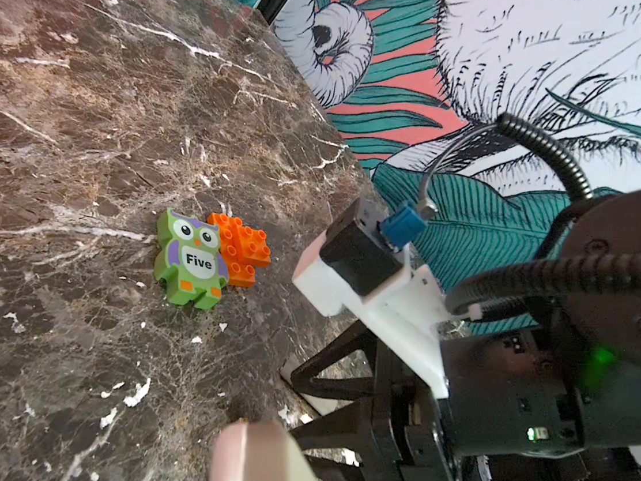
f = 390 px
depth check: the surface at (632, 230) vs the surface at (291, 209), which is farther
The surface at (291, 209)
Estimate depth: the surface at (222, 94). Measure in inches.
19.0 inches
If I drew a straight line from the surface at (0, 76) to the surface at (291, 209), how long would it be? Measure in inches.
11.4 inches
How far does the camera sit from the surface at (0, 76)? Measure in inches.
10.3 inches
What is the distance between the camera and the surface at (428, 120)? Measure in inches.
28.3 inches
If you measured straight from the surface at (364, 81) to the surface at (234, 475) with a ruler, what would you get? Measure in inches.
30.2 inches
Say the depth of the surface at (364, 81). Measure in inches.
29.8 inches
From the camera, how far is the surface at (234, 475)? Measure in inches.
2.4 inches
